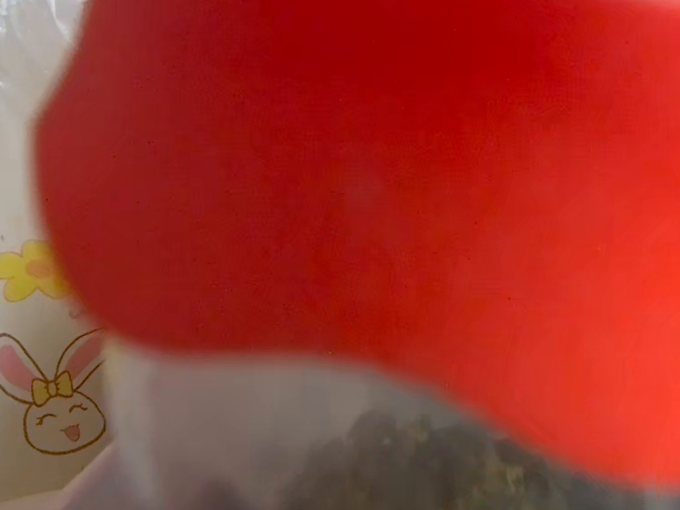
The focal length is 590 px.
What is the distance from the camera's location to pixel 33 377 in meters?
0.362

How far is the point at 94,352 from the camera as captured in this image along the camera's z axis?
39.1 cm

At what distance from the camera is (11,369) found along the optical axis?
35.1 centimetres

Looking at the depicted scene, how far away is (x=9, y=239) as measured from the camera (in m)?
0.343

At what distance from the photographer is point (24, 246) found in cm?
34.8

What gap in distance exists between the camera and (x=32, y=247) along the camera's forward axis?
1.150 feet
